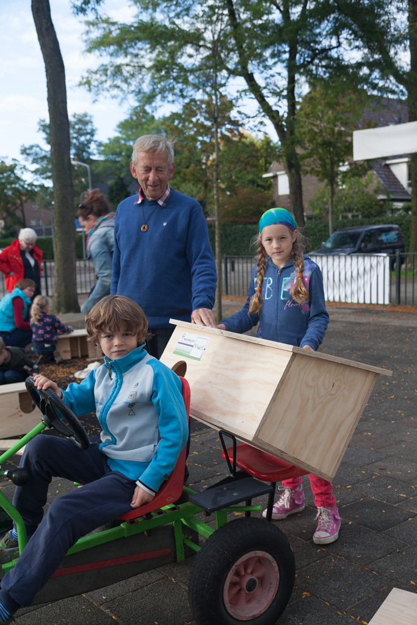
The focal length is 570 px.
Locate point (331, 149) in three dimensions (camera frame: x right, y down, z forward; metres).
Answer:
(4.91, -6.50, 22.53)

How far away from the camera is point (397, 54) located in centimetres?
1309

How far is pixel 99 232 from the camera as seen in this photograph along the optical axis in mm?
5855

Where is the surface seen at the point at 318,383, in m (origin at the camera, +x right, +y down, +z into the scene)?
(0.47, 0.31, 2.44)

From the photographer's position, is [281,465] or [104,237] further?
[104,237]

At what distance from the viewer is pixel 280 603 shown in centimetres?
238

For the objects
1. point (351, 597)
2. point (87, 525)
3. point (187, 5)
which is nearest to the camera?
point (87, 525)

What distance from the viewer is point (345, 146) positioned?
22500mm

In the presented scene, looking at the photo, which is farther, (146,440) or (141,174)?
(141,174)

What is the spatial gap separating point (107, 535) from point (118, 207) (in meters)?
2.15

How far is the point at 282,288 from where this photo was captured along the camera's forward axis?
308 centimetres

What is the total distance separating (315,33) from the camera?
1373cm

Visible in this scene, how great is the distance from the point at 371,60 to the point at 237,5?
487 centimetres

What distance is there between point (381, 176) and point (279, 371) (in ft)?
113

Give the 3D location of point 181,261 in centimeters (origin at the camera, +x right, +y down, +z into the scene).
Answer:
(-17, -31, 345)

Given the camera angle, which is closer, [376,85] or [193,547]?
[193,547]

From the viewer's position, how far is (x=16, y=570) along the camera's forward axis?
2.03m

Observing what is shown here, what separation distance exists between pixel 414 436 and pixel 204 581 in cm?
294

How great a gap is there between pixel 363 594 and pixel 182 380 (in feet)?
4.13

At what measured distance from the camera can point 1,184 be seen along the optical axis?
5581 centimetres

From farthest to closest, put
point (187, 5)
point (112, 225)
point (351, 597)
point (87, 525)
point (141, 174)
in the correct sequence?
point (187, 5), point (112, 225), point (141, 174), point (351, 597), point (87, 525)

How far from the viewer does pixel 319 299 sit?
302cm

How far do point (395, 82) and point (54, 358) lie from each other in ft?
37.3
